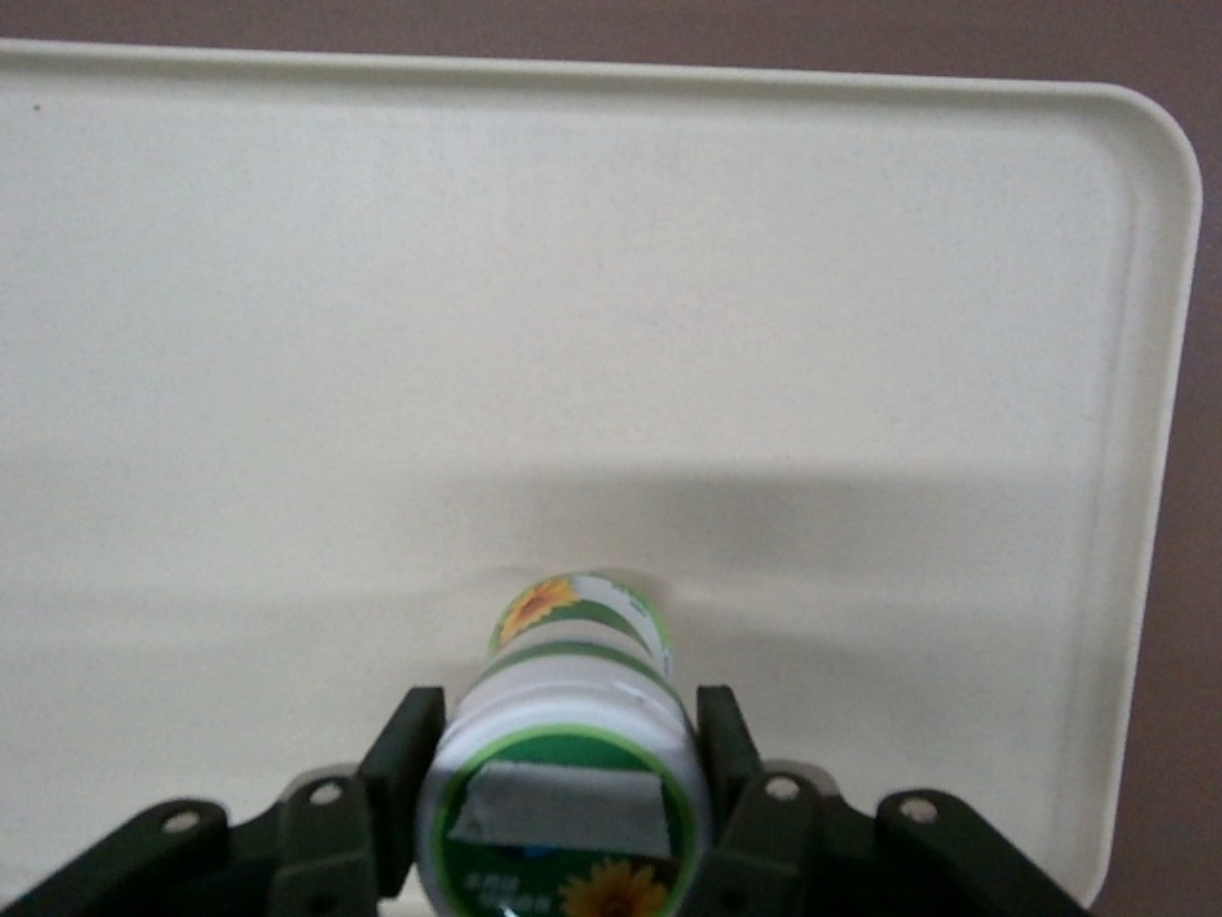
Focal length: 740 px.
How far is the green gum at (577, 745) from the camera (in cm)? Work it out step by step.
Physical span: about 4.5 cm
Opposite edges: (438, 745), (695, 745)
Span in the image = 695 - 438 = 257 px
Distance from the camera = focal length * physical span / span in the image = 740 * 4.5 / 257 = 13.0 cm
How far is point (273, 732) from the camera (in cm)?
23.4
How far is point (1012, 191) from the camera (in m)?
0.21
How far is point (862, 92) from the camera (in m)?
0.21
